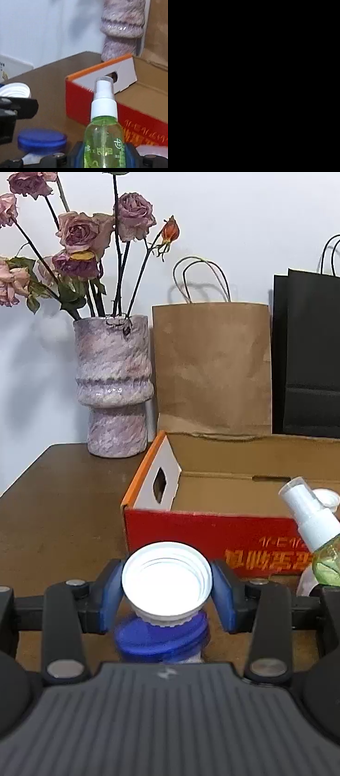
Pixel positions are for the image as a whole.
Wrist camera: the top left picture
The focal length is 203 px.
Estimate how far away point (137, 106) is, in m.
0.41
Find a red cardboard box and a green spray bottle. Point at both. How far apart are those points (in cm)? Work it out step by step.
Red cardboard box: at (159, 128), depth ≈ 24.7 cm
Green spray bottle: at (106, 147), depth ≈ 12.8 cm
Offset in the image plane ≈ 6.7 cm
Depth offset = 24.7 - 12.8 = 11.9 cm
Distance = √(offset in the image plane² + depth offset²) = √(6.7² + 11.9²) = 13.7 cm
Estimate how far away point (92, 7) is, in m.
0.69
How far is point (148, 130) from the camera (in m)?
0.26
